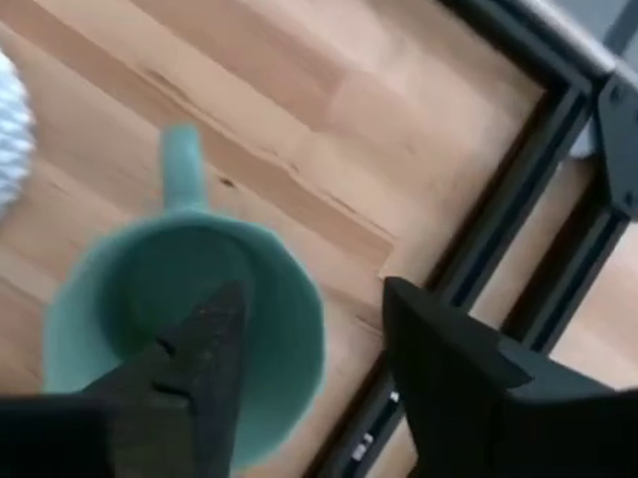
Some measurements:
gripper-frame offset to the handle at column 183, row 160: Left: 5 cm; up: 0 cm; forward: 13 cm.
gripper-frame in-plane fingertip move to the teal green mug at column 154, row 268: Left: 7 cm; down: 4 cm.
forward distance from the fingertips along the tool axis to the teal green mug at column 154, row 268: 10 cm.
